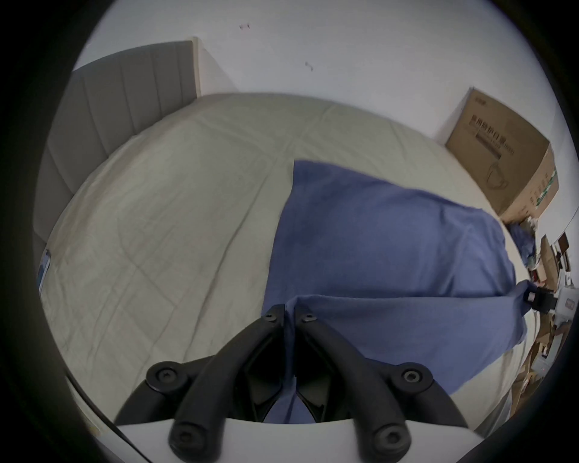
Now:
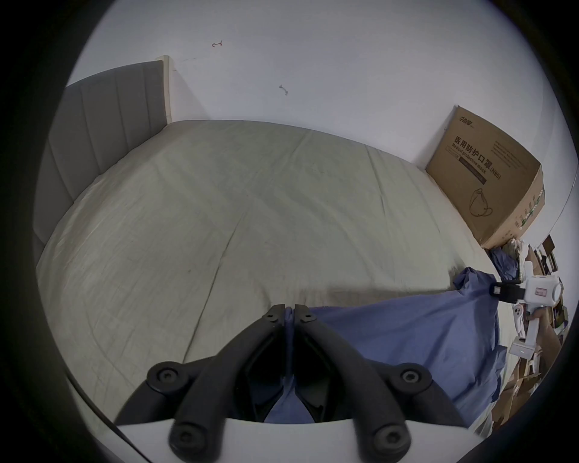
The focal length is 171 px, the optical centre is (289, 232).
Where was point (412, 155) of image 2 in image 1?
[432, 130]
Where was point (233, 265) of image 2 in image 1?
[281, 176]
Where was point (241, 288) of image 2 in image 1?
[288, 190]
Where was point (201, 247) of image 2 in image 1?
[250, 164]
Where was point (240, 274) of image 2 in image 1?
[287, 181]
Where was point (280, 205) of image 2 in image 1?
[316, 144]
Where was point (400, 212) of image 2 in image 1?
[421, 166]
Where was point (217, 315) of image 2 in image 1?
[267, 209]
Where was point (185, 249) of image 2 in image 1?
[234, 166]
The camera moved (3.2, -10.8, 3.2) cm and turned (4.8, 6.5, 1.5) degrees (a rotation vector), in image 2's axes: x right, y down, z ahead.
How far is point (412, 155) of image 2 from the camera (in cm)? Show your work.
Same point in image 1: (432, 130)
Lens distortion: too large to triangulate
Depth ≈ 77.4 cm
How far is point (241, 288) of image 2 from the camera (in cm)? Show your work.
Same point in image 1: (288, 190)
Lens distortion: small
Corrected for the turn = (288, 190) rotated by (-4.8, -6.5, -1.5) degrees = (268, 205)
Disparity in y = 205 - 288 = -83 px
Pixels from centre = 205 - 232 = -27 px
Depth = (focal length * move down - pixels from centre * move ahead) / disparity = (171 * (-10.8) - (-27) * 3.2) / (-83) = (-1846.8 - (-86.4)) / (-83) = -1760.4 / (-83) = 21.2 cm
